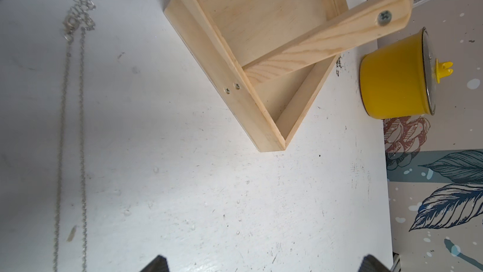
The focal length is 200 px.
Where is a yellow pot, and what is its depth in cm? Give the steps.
Position in the image: (401, 71)
Opposite edges: (389, 44), (422, 114)
Span in pixels = sqrt((422 - 389)**2 + (114 - 44)**2) = 77 px
Real span ~ 15.5 cm
Depth = focal length * real span / span in pixels = 200 * 15.5 / 77 = 40.3 cm
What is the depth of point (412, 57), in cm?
38.5
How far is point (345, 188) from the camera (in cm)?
38.8
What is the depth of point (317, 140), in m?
0.324
